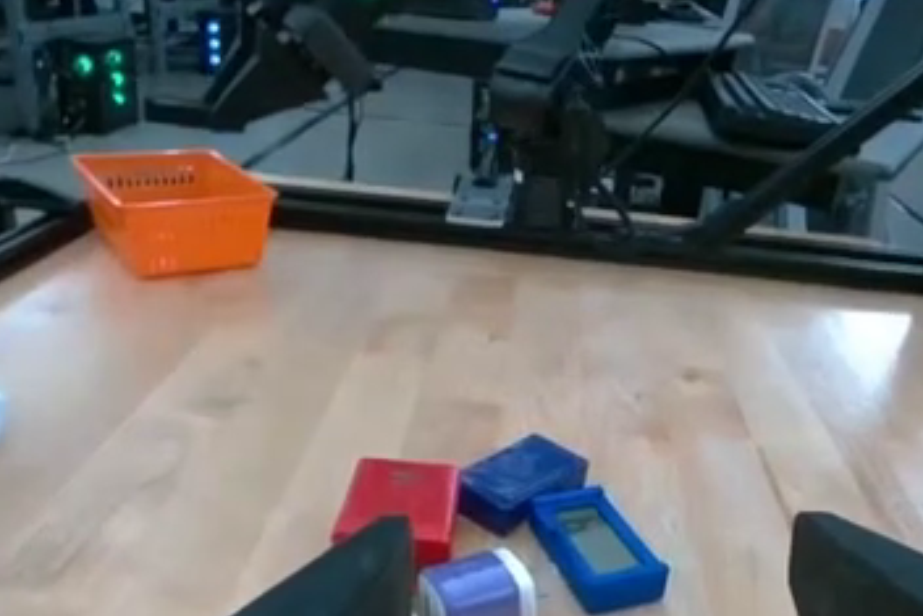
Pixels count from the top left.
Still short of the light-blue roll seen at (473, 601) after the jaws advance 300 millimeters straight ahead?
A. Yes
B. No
B.
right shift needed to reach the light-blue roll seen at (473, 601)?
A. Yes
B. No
B.
